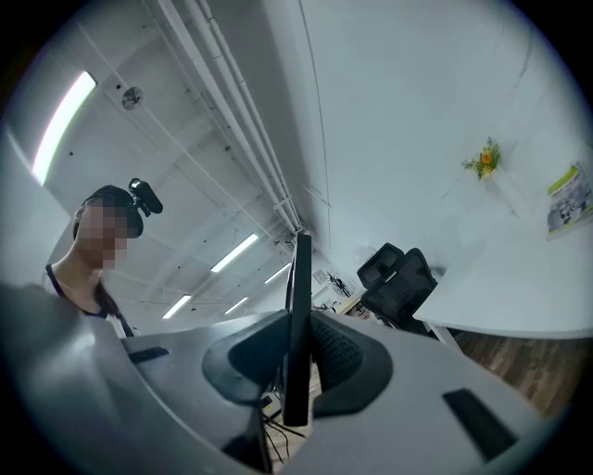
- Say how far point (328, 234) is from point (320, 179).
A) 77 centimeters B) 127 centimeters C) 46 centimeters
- C
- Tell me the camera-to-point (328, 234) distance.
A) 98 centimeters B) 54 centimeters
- A
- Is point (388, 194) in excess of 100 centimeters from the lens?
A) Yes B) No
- B
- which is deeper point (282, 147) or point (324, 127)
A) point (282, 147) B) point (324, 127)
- A
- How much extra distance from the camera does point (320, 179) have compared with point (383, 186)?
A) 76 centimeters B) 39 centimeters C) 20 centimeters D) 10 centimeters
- C
